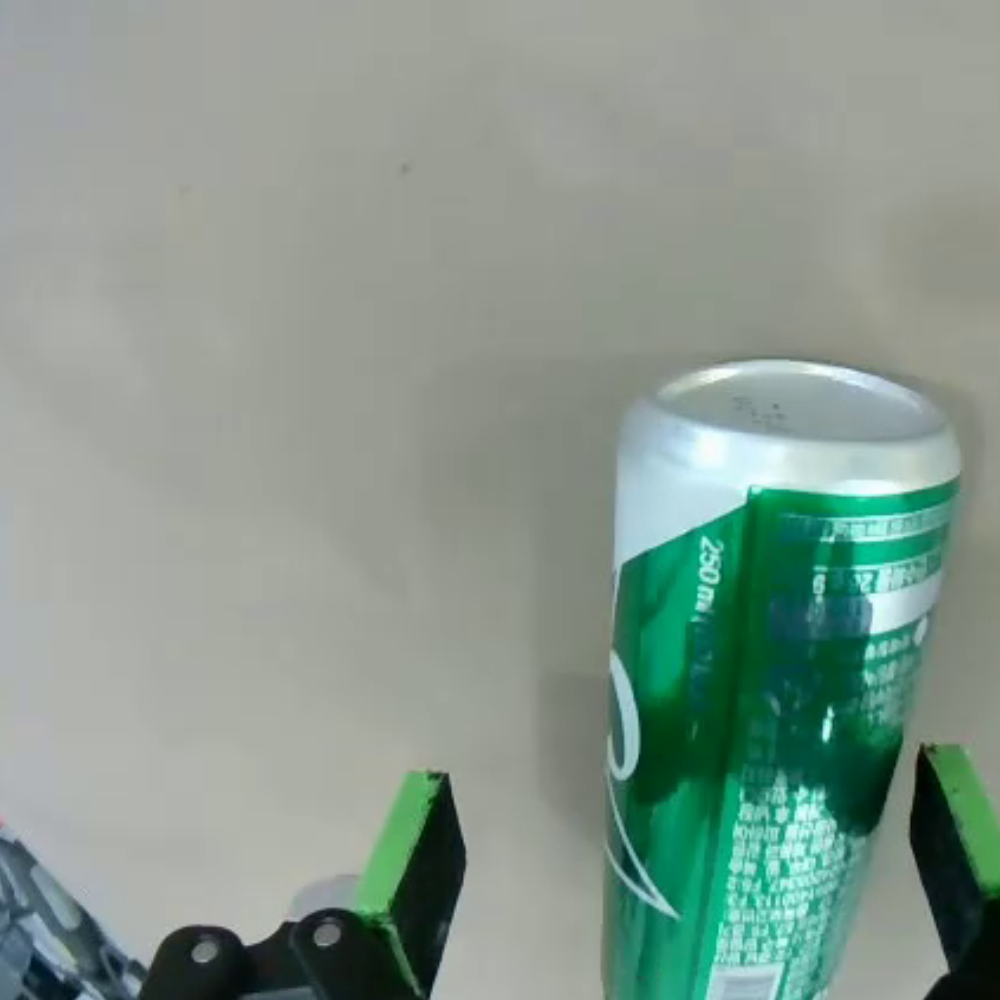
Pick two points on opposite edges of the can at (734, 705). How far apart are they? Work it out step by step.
Physical size ≈ 4.6 cm
Opposite edges: (611, 701), (906, 712)
Size in the image = √((906 - 611)² + (712 - 701)²) = 295 px
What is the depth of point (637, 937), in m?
0.137
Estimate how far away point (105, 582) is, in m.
0.230
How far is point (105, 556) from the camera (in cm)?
22.6
